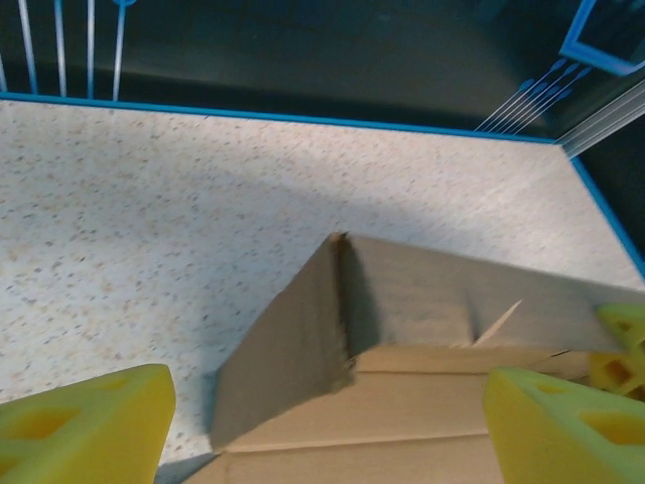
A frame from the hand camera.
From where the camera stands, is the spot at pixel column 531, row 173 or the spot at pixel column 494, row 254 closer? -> The spot at pixel column 494, row 254
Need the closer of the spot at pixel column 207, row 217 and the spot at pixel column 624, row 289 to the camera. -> The spot at pixel column 624, row 289
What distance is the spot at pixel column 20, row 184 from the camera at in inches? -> Around 10.0 inches
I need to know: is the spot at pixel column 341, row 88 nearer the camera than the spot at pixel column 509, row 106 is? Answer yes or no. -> Yes
